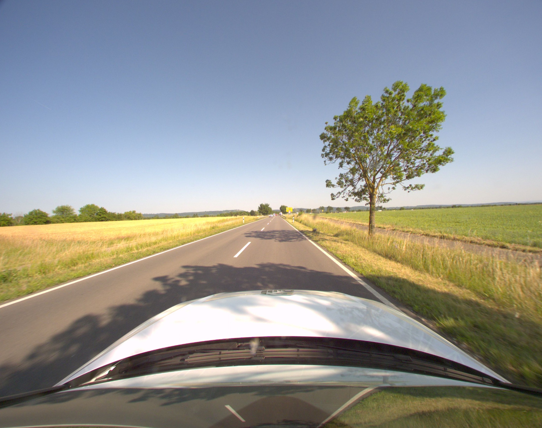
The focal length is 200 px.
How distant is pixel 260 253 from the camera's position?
8.08 metres

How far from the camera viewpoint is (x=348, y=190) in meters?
13.2

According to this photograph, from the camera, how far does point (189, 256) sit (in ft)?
24.9

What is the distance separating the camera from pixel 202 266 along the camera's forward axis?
243 inches

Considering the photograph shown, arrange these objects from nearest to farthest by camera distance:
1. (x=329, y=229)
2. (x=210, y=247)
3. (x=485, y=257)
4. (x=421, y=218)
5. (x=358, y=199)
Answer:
(x=485, y=257) → (x=210, y=247) → (x=358, y=199) → (x=329, y=229) → (x=421, y=218)

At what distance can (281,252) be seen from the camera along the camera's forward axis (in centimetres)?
807

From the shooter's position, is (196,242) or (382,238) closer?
(382,238)

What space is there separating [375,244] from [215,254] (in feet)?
23.2

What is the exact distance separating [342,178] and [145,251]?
10585mm

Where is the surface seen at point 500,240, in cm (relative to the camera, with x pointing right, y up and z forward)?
(1125, -135, 1013)

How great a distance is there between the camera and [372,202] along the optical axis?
11.0 m

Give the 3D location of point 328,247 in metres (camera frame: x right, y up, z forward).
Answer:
(2.43, -1.53, 9.12)

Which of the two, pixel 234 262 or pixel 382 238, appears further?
pixel 382 238

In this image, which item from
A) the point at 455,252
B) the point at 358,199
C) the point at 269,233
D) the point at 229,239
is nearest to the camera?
the point at 455,252

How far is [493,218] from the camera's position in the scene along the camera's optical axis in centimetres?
2269

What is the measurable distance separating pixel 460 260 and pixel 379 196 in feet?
13.6

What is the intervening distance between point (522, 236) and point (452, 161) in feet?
16.7

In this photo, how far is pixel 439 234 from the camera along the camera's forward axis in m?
12.5

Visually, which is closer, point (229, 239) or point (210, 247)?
point (210, 247)

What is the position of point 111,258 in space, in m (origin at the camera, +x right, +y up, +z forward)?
(-5.89, -1.61, 7.30)

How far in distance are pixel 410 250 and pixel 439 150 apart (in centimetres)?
426

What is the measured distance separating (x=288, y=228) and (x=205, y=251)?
46.9 ft

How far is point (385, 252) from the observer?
813 centimetres
